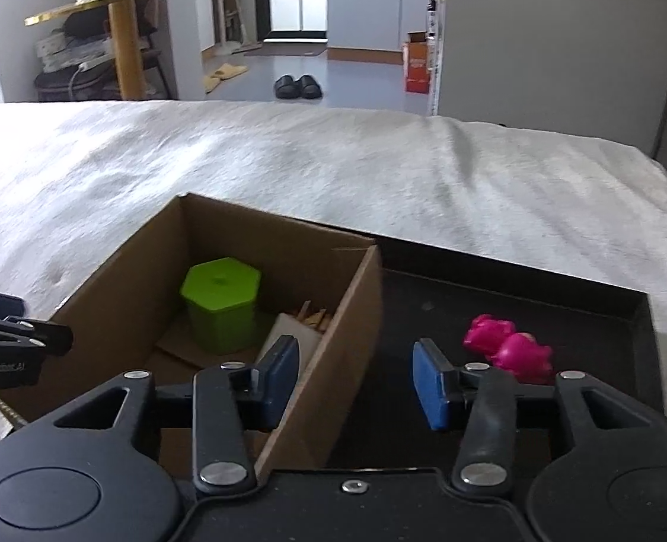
What's the distance between pixel (208, 309) and the cardboard box at (343, 324)? Answer in m. Number only. 0.098
In this picture, how far from the camera is the cardboard box at (343, 324)? Answer in m. Number only. 0.220
how far away is the pink toy at (509, 340) from the black tray at (640, 324)
Answer in m. Number only. 0.131
